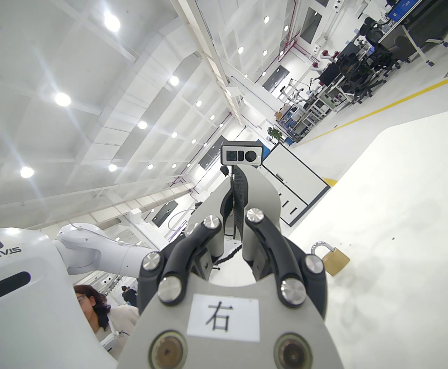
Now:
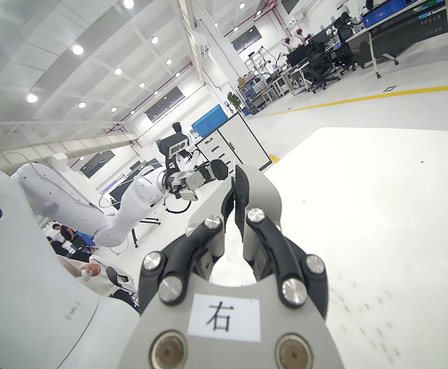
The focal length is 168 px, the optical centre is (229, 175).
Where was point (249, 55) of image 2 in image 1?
[280, 90]
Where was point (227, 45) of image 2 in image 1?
[259, 89]
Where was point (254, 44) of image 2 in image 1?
[284, 80]
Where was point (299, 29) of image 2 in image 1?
[325, 51]
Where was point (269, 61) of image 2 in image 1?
[302, 89]
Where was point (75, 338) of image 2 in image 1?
out of view
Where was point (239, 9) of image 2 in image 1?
[263, 56]
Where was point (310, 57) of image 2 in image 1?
[344, 71]
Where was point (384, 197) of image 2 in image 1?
out of view
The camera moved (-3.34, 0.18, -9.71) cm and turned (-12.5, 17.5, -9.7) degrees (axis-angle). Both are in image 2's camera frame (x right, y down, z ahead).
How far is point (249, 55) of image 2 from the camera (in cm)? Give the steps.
Same point in image 1: (280, 90)
Lens distortion: small
Without the rotation = (280, 90) rotated by (12.5, -17.5, 9.7) degrees = (248, 52)
Disparity in y = 52 - 55 = -3 px, too small to triangulate
Depth by eye ≈ 601.7 cm
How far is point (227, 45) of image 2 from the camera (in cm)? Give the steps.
Same point in image 1: (259, 89)
Lens distortion: too large to triangulate
Depth by eye ≈ 467.6 cm
